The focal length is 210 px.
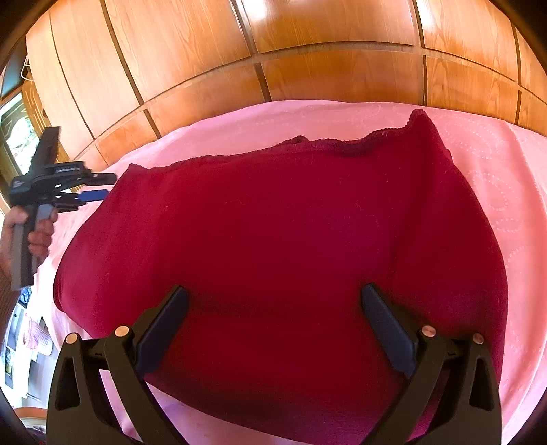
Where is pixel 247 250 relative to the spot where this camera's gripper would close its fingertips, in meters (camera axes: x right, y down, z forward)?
(-0.017, -0.022, 0.005)

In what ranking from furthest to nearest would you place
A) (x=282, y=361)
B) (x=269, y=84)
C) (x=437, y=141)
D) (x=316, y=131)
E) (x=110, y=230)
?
(x=269, y=84) → (x=316, y=131) → (x=110, y=230) → (x=437, y=141) → (x=282, y=361)

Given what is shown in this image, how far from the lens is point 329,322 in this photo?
3.90 inches

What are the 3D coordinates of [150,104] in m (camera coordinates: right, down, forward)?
(-0.368, -0.371, 0.480)

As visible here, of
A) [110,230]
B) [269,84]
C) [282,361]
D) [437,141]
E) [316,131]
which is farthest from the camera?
[269,84]

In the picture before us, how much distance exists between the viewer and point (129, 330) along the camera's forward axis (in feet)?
0.204

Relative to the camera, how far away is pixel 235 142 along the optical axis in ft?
1.100

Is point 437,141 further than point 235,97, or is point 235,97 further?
point 235,97

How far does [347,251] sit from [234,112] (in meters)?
0.456

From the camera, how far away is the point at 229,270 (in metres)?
0.128

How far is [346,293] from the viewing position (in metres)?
0.106

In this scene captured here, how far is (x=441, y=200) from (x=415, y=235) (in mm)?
34

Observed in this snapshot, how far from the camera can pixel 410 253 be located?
10.3cm

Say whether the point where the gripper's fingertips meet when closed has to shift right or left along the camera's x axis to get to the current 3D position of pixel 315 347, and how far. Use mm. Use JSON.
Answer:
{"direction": "right", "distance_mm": 21}

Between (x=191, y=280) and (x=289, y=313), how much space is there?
6.7cm

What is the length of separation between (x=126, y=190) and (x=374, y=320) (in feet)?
1.021

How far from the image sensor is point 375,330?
0.275 ft

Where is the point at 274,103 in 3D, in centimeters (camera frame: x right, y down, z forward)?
(0.5, -27.7, 41.8)

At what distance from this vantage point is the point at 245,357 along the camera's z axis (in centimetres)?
9.2

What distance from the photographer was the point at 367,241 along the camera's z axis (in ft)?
0.389

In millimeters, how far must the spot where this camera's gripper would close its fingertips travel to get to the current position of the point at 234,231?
45

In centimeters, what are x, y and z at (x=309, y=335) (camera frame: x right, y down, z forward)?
(1.9, 5.6, 9.6)

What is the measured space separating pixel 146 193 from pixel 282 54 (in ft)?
1.296

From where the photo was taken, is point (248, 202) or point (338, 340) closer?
point (338, 340)

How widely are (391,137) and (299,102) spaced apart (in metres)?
0.320

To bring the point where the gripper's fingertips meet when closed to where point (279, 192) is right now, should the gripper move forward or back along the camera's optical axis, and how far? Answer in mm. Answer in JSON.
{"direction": "forward", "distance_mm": 24}
